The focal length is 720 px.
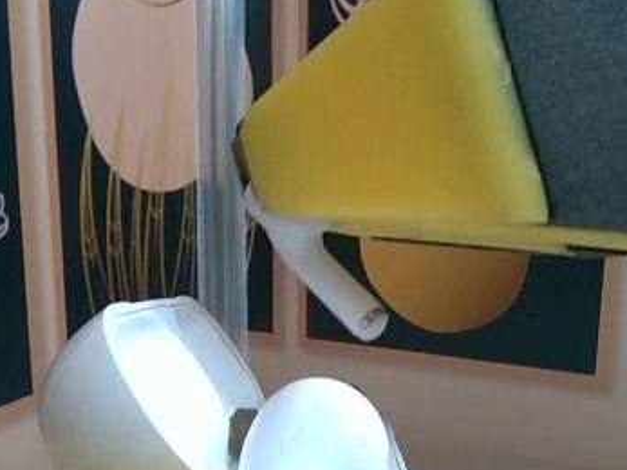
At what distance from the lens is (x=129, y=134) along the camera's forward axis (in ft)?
2.29

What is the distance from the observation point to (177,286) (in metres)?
0.78

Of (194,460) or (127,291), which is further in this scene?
(127,291)

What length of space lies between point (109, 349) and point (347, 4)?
2.371 ft

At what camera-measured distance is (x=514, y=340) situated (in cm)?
71.1

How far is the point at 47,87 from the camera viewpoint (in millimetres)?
602

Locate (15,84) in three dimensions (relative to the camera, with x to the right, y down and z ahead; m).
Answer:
(-0.236, -0.119, 0.571)

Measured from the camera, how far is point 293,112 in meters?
0.10

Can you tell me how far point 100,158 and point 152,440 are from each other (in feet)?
2.06

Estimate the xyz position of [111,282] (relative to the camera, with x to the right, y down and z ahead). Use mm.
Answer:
(-195, 47, 684)

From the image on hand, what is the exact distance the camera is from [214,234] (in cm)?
82.0

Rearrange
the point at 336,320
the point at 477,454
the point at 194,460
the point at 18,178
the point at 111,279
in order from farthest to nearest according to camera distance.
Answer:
the point at 336,320 > the point at 477,454 > the point at 111,279 > the point at 18,178 > the point at 194,460

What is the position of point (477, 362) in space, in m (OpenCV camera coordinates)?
(0.168, 0.131, 0.727)

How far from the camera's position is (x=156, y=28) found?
0.73 m

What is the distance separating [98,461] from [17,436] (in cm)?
57.9

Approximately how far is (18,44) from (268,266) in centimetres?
36.2

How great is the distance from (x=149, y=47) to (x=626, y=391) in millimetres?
570

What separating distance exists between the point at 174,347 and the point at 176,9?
732mm

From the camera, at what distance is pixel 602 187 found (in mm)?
83

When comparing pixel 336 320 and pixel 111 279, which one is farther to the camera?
pixel 336 320

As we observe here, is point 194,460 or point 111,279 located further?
point 111,279

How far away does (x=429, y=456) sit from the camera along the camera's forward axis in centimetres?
75.0

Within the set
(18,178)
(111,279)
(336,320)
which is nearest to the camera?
(18,178)
